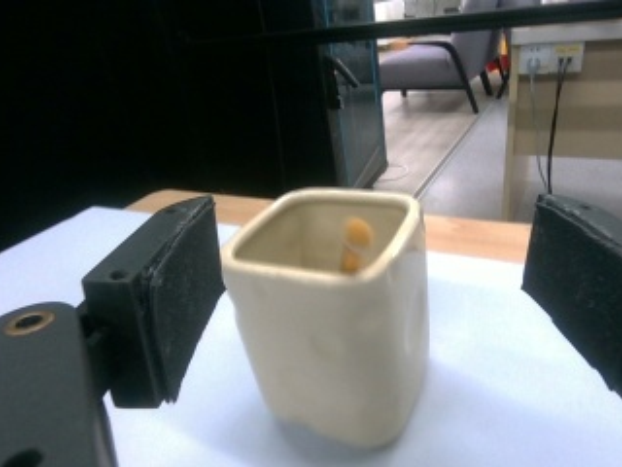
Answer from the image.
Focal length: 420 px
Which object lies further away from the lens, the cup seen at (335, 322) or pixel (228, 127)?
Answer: pixel (228, 127)
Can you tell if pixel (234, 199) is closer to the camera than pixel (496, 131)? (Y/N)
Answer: Y.
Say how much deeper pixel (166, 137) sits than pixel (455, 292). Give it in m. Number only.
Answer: 1.166
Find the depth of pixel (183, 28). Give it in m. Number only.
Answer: 1.366
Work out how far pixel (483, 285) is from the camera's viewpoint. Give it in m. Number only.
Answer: 0.306
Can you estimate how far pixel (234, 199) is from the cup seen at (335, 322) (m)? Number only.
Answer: 0.434
